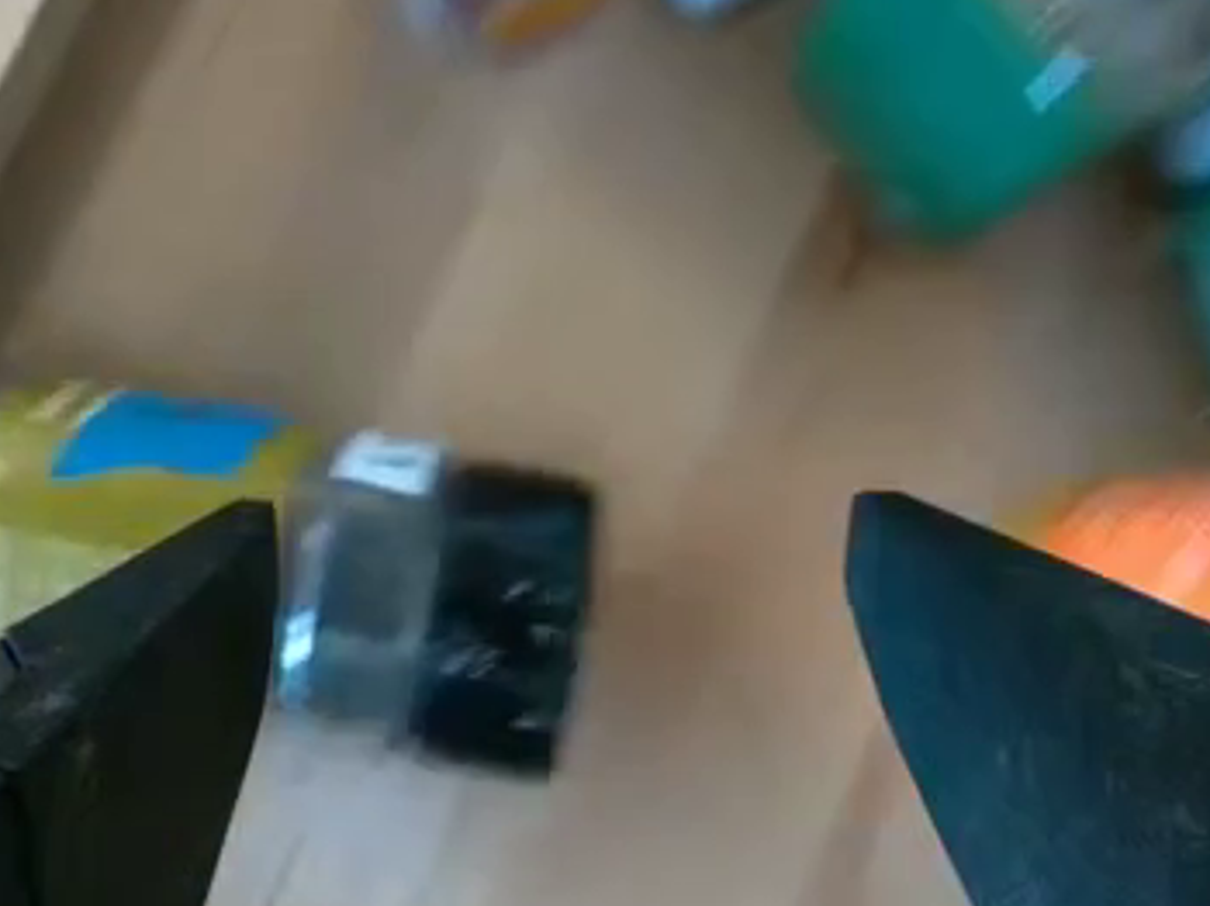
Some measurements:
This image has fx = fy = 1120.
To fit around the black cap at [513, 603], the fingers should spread 19 mm.
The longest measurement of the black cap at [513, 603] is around 37 mm.
